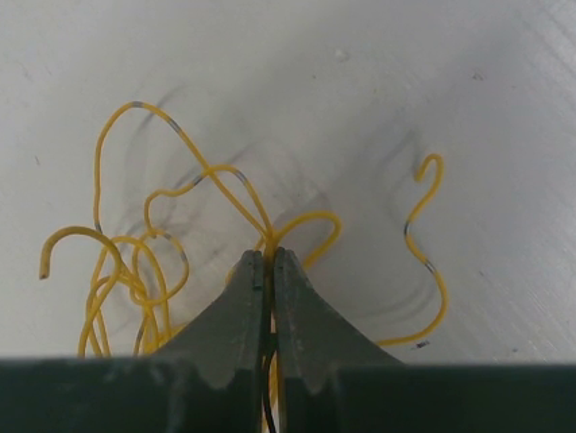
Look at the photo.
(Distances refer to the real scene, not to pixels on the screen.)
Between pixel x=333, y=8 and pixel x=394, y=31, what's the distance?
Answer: 1.8 cm
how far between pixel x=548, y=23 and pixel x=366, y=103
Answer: 4.7 cm
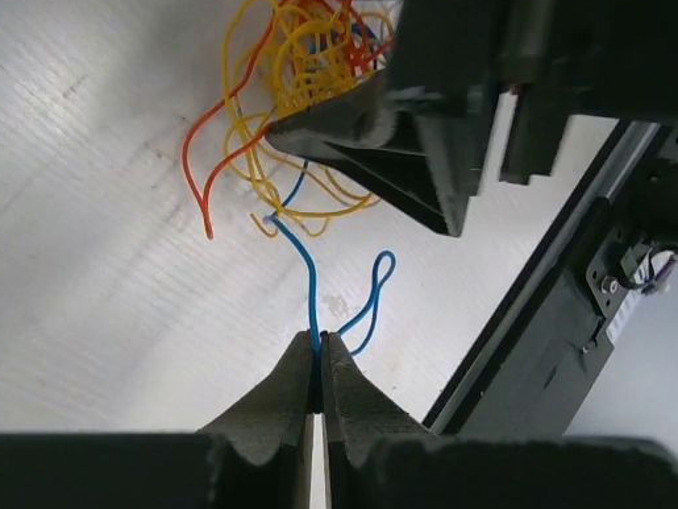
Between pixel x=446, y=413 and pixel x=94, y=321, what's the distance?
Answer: 23.9 cm
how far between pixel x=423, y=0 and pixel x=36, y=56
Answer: 13.5 cm
